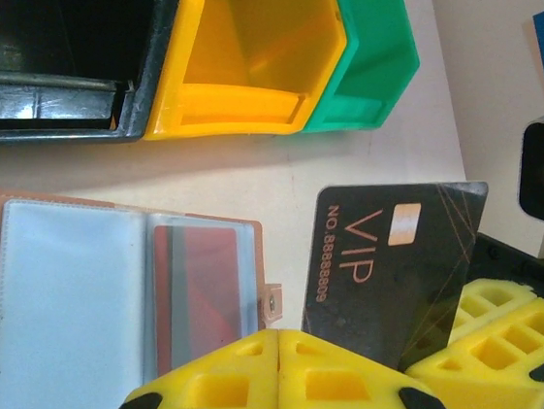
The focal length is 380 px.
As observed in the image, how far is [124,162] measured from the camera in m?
0.199

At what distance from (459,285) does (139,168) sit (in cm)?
16.2

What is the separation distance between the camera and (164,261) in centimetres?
19.8

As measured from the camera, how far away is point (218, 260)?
22.2 centimetres

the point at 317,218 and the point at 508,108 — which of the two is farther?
the point at 508,108

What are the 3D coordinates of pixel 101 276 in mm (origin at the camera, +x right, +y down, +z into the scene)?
(-78, 33, 174)

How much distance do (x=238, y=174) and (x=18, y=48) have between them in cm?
13.5

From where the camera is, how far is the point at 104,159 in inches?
7.52

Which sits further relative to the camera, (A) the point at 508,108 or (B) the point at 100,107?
(A) the point at 508,108

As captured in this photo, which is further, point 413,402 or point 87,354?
point 87,354

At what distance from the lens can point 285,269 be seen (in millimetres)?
273

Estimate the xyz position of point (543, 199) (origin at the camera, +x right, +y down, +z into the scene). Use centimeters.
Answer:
(10.9, -0.2, 15.1)

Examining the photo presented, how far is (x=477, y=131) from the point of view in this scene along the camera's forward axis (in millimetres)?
670

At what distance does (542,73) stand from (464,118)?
0.128 meters

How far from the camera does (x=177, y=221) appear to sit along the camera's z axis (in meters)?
0.208

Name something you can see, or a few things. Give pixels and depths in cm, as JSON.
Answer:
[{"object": "card holder", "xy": [70, 315], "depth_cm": 16.2}, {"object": "table", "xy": [370, 159], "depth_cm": 39.5}, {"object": "red card", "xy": [215, 286], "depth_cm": 21.8}, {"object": "black card", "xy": [390, 256], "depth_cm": 9.9}]

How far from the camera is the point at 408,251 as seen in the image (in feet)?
0.332

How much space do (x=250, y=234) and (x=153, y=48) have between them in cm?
13.1
